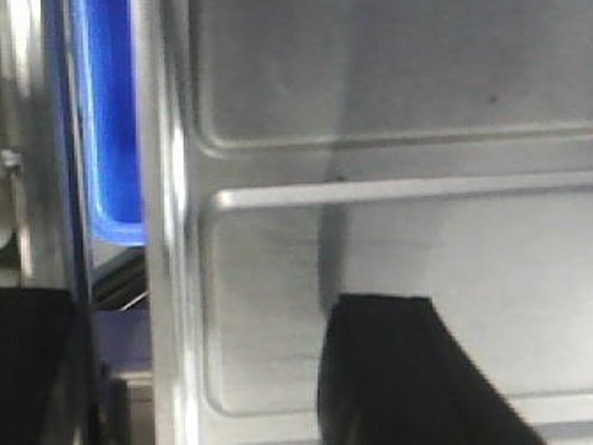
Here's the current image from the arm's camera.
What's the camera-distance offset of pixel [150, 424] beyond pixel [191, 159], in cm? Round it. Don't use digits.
five centimetres
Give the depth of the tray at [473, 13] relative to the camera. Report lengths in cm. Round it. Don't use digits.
eleven centimetres
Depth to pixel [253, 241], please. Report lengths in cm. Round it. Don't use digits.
twelve centimetres
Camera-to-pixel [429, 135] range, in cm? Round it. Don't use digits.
twelve centimetres
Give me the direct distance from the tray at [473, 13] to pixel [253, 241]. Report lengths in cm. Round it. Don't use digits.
four centimetres
